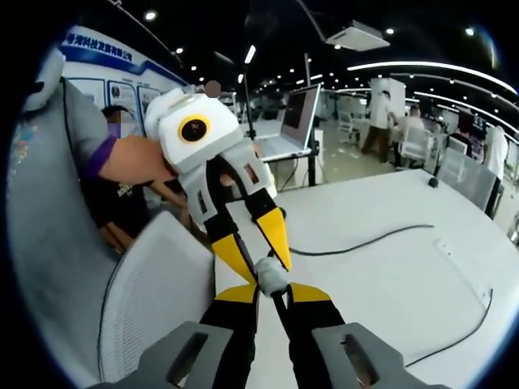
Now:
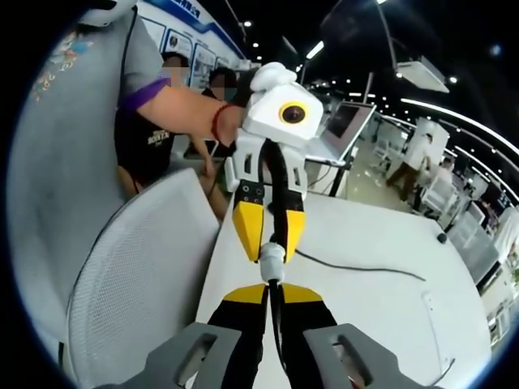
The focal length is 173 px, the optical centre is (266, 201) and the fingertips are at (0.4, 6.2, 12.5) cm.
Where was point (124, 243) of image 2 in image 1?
[129, 301]
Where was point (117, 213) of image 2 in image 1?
[113, 276]
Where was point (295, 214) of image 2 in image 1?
[266, 218]
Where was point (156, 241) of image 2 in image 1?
[157, 288]
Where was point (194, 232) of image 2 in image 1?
[190, 266]
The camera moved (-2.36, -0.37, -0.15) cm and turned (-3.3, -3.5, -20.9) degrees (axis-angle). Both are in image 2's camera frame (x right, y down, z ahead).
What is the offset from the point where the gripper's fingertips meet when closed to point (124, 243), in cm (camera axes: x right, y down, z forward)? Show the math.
In image 1: (129, 301)
Lens distortion: too large to triangulate
Estimated depth ≈ 17.9 cm
Right of the camera ≈ -20.3 cm
Down from the camera ≈ 5.9 cm
Offset = (right, down, depth) − fingertips = (-20.3, 5.9, 17.9) − (0.4, 6.2, 12.5) = (-20.7, -0.3, 5.4) cm
If I closed now, would that point be between the fingertips? no
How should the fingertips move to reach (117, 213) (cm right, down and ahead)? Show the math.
In image 1: (113, 276)
Lens distortion: too large to triangulate
Estimated depth ≈ 18.2 cm
Right of the camera ≈ -21.7 cm
Down from the camera ≈ 1.7 cm
Offset = (right, down, depth) − fingertips = (-21.7, 1.7, 18.2) − (0.4, 6.2, 12.5) = (-22.1, -4.5, 5.7) cm
If I closed now, would that point be between the fingertips? no
